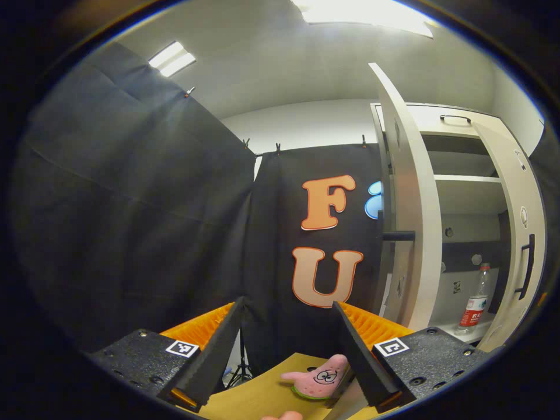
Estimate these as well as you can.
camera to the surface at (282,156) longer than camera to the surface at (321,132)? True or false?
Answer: false
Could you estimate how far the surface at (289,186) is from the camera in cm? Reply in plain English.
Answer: From the lens, the surface at (289,186) is about 100.4 centimeters away.
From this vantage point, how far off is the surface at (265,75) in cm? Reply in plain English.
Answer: The estimated depth of the surface at (265,75) from the camera is 145.4 centimeters.
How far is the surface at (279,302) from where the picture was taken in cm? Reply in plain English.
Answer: The distance between the lens and the surface at (279,302) is 80.7 centimeters.
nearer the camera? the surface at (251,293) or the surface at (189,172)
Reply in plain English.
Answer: The surface at (251,293) and the surface at (189,172) differ in depth, and the closer of them is the surface at (189,172).
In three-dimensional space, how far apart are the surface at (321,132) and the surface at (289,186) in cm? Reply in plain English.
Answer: The real-world distance between the surface at (321,132) and the surface at (289,186) is approximately 93.4 centimeters.
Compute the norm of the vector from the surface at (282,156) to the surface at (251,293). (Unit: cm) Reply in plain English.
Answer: Between the surface at (282,156) and the surface at (251,293), the distance is 89.9 centimeters.
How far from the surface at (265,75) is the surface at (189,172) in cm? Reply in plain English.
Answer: In the real scene, the surface at (189,172) and the surface at (265,75) are separated by 164.7 centimeters, point to point.
